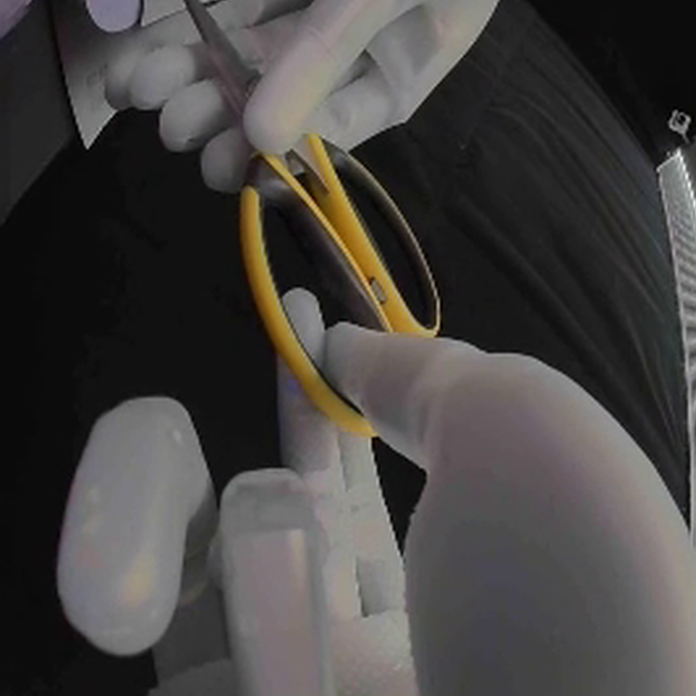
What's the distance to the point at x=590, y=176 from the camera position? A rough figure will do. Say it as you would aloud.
one hundred nineteen centimetres
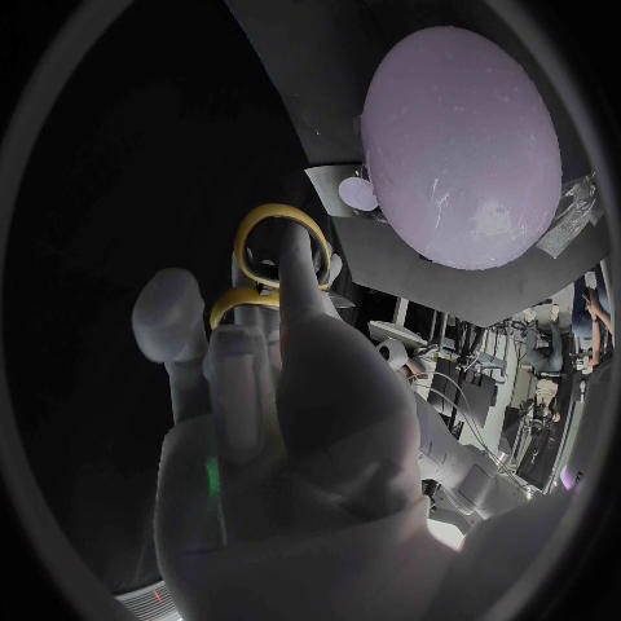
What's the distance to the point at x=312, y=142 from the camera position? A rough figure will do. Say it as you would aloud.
twenty-four centimetres
